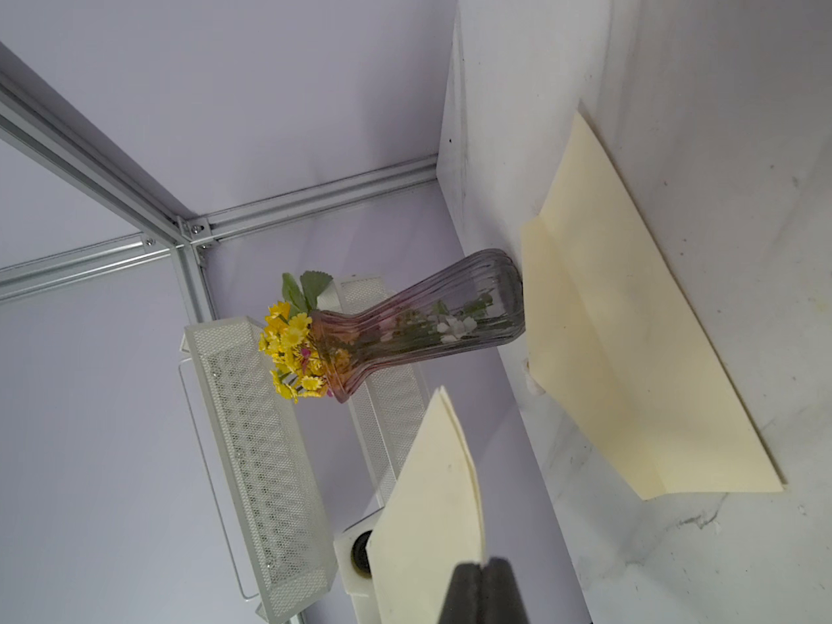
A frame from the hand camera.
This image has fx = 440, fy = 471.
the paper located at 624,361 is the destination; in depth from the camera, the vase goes closer
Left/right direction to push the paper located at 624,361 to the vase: left.
